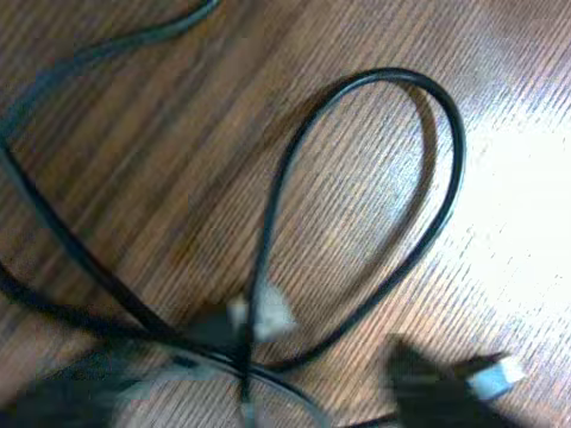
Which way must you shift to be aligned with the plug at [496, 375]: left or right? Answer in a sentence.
Aligning the TCP with the plug at [496, 375] requires a shift to the right.
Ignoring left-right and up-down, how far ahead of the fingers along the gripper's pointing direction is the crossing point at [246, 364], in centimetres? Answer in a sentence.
The gripper's remaining advance to be level with the crossing point at [246, 364] is 0.8 centimetres.
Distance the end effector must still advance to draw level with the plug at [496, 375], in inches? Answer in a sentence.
Ignoring sideways offset, the plug at [496, 375] is ahead of the fingertips along the gripper's pointing direction by 0.7 inches.
